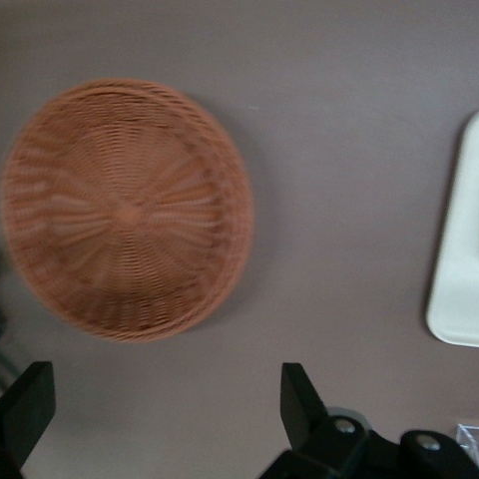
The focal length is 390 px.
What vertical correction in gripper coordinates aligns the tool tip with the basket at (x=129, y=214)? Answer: 3.8 cm up
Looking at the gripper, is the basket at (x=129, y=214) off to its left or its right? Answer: left
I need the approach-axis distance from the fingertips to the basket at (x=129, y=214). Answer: about 31.8 cm
